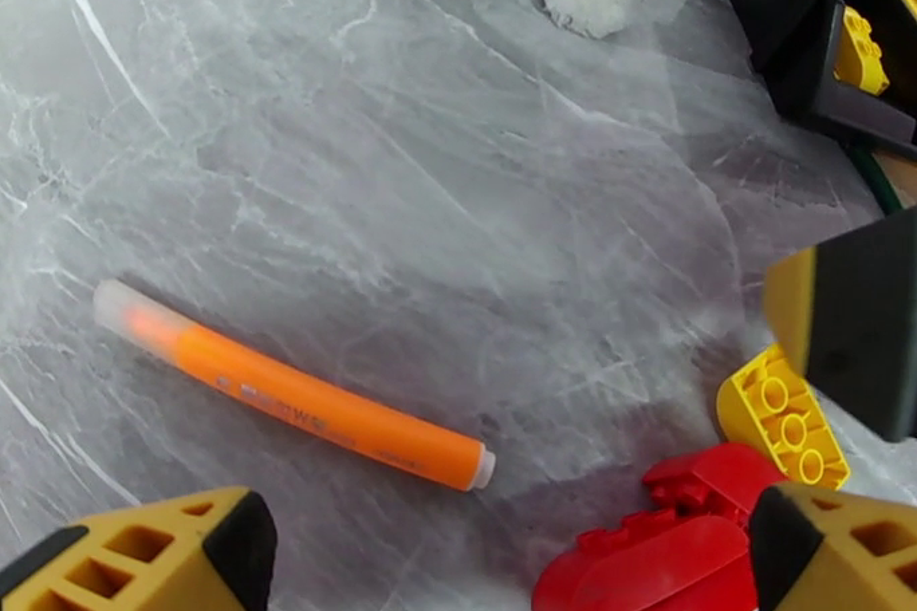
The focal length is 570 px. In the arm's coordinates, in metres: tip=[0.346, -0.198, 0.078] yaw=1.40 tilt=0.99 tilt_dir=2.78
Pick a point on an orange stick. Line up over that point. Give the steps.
Orange stick: at (443, 456)
Where the gripper would land: (451, 521)
Gap right in the picture: about -0.005 m
Gap up in the picture: about 0.018 m
Picture right, in the arm's axes = (cos(yaw), sin(yaw)) = (cos(1.40), sin(1.40)) = (0.170, 0.985)
Picture up, in the arm's axes = (-sin(yaw), cos(yaw)) = (-0.985, 0.170)
Move = gap right * picture right + gap up * picture up = -0.005 * (0.170, 0.985) + 0.018 * (-0.985, 0.170) = (-0.019, -0.002) m
Goal = tip + move = (0.346, -0.198) + (-0.019, -0.002) = (0.327, -0.200) m
Distance to move = sqrt((-0.019)^2 + (-0.002)^2) = 0.019 m
Lined up before the move (within 0.02 m)? 0.019 < 0.02, so yes
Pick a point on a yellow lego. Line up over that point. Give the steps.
Yellow lego: at (767, 405)
Where the gripper would land: (451, 521)
Gap right in the picture: about 0.105 m
Gap up in the picture: about 0.034 m
Picture right, in the arm's axes = (cos(yaw), sin(yaw)) = (cos(1.40), sin(1.40)) = (0.170, 0.985)
Picture up, in the arm's axes = (-sin(yaw), cos(yaw)) = (-0.985, 0.170)
Move = gap right * picture right + gap up * picture up = 0.105 * (0.170, 0.985) + 0.034 * (-0.985, 0.170) = (-0.016, 0.109) m
Goal = tip + move = (0.346, -0.198) + (-0.016, 0.109) = (0.330, -0.089) m
Distance to move = sqrt((-0.016)^2 + 0.109^2) = 0.110 m
Lined up before the move (within 0.02 m)? 0.110 >= 0.02, so no
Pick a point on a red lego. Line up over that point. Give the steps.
Red lego: at (670, 578)
Where the gripper would land: (451, 521)
Gap right in the picture: about 0.055 m
Gap up in the picture: about -0.019 m
Picture right, in the arm's axes = (cos(yaw), sin(yaw)) = (cos(1.40), sin(1.40)) = (0.170, 0.985)
Picture up, in the arm's axes = (-sin(yaw), cos(yaw)) = (-0.985, 0.170)
Move = gap right * picture right + gap up * picture up = 0.055 * (0.170, 0.985) + (-0.019) * (-0.985, 0.170) = (0.028, 0.051) m
Goal = tip + move = (0.346, -0.198) + (0.028, 0.051) = (0.374, -0.147) m
Distance to move = sqrt(0.028^2 + 0.051^2) = 0.058 m
Lined up before the move (within 0.02 m)? 0.058 >= 0.02, so no
